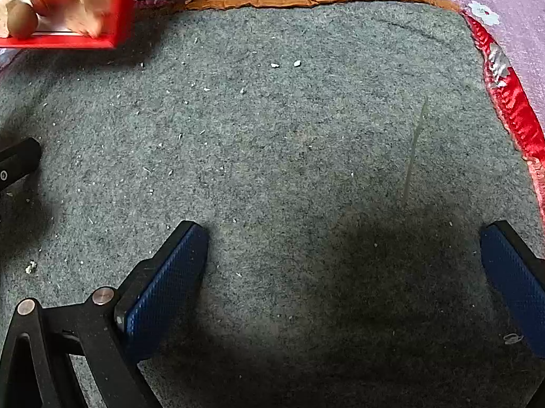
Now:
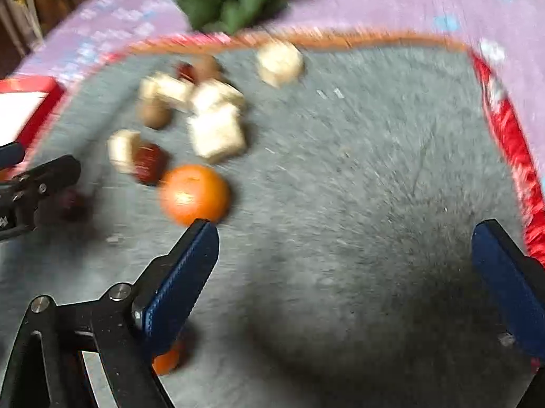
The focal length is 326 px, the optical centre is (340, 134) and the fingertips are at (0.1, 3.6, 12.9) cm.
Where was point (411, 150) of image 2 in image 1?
[398, 139]
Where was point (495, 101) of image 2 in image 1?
[499, 75]
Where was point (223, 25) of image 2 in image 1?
out of view
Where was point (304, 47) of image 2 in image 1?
[253, 5]
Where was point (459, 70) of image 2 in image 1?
[451, 33]
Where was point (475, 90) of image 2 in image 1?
[473, 59]
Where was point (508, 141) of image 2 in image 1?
[520, 126]
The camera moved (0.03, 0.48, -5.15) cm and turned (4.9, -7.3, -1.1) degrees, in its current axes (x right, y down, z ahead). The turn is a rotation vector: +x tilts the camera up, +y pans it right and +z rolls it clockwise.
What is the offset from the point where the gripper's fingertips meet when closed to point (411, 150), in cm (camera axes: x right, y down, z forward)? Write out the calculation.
In image 1: (398, 139)
Lens distortion: small
Without the rotation = (398, 139) rotated by (-4.9, 7.3, 1.1) degrees = (442, 169)
Disparity in x = 442 - 411 = 31 px
Pixels from centre = 442 - 340 = 102 px
Depth = (focal length * move right - pixels from centre * move ahead) / disparity = (326 * 0.03 - 102 * (-5.15)) / 31 = (9.78 - (-525.3)) / 31 = 535.08 / 31 = 17.3 cm
Right of the camera = (x - centre x) * depth / focal length = (411 - 340) * 17.3 / 326 = 3.8 cm
Down from the camera = (y - centre y) * depth / focal length = (150 - 134) * 17.3 / 326 = 0.8 cm
Offset = (right, down, depth) - fingertips = (3.8, 0.8, 17.3) - (0.1, 3.6, 12.9) = (3.7, -2.8, 4.4) cm
Between the fingers? no
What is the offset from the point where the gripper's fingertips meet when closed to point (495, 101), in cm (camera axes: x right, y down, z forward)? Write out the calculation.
In image 1: (499, 75)
Lens distortion: large, but it has little effect on this depth
Without the rotation = (499, 75) rotated by (-4.9, 7.3, 1.1) degrees = (553, 104)
Disparity in x = 553 - 495 = 58 px
Pixels from centre = 553 - 340 = 213 px
Depth = (focal length * move right - pixels from centre * move ahead) / disparity = (326 * 0.03 - 213 * (-5.15)) / 58 = (9.78 - (-1096.95)) / 58 = 1106.73 / 58 = 19.1 cm
Right of the camera ~ 9.9 cm
Down from the camera ~ -2.1 cm
Offset = (right, down, depth) - fingertips = (9.9, -2.1, 19.1) - (0.1, 3.6, 12.9) = (9.8, -5.7, 6.2) cm
Between the fingers? no
